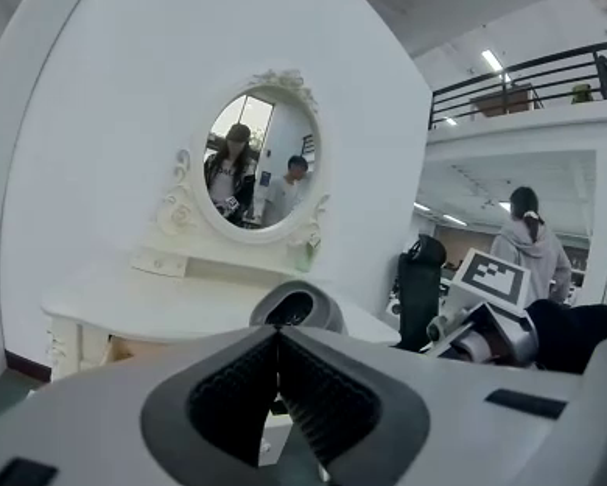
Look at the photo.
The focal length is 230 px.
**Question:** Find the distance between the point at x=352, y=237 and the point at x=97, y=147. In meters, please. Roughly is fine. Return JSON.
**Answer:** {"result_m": 1.03}

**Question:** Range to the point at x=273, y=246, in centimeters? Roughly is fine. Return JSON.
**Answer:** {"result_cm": 87}

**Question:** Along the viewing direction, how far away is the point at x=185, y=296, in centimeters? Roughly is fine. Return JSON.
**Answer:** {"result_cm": 58}

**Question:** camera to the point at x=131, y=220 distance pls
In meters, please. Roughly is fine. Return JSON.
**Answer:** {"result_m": 0.68}

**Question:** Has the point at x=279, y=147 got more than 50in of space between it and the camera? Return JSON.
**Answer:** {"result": false}

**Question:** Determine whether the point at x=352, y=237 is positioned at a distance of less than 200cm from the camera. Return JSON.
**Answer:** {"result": true}

